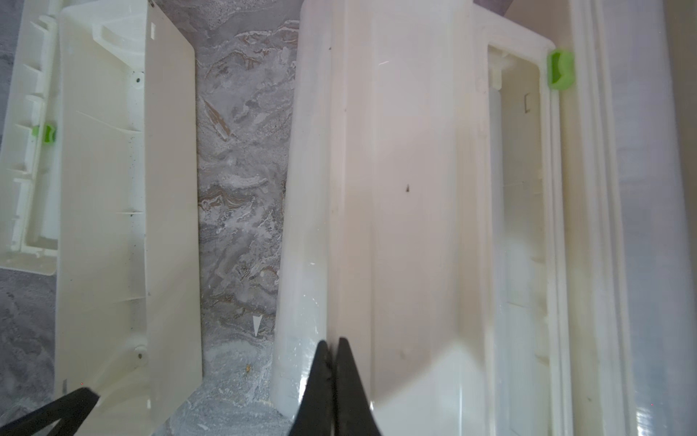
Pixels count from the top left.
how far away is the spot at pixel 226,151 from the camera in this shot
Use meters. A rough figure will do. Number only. 0.27
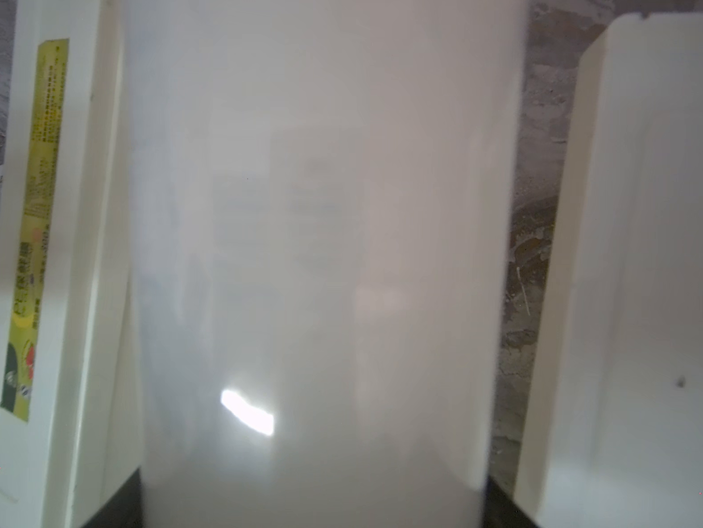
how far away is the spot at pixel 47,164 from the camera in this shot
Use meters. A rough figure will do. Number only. 0.15
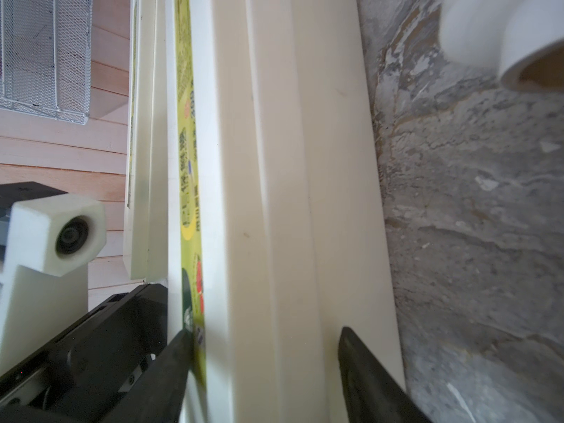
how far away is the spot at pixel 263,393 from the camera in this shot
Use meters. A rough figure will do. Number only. 0.07
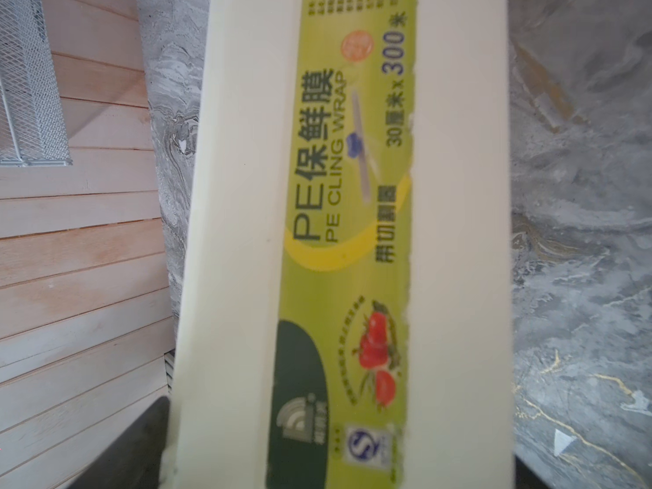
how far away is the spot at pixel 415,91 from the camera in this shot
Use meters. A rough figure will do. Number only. 0.07
